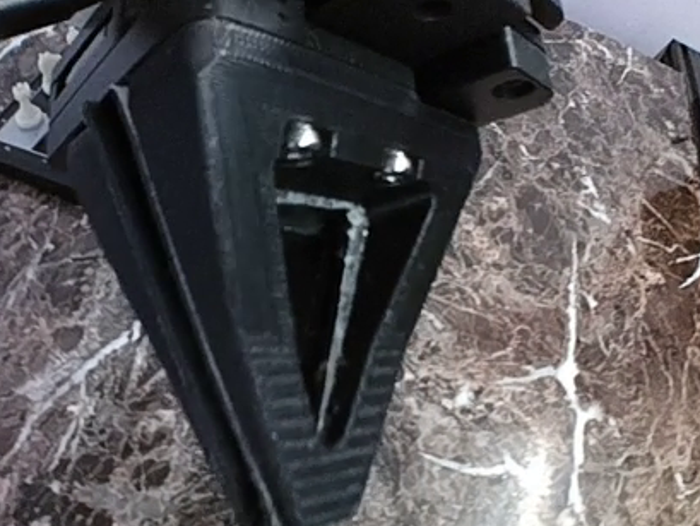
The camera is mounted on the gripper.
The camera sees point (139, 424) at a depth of 26 centimetres.
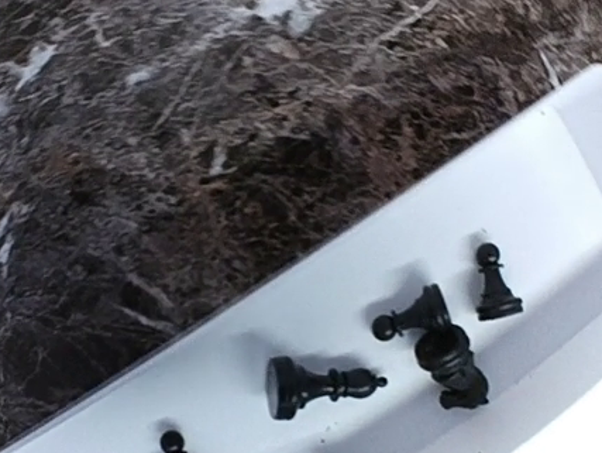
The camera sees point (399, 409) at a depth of 15 centimetres.
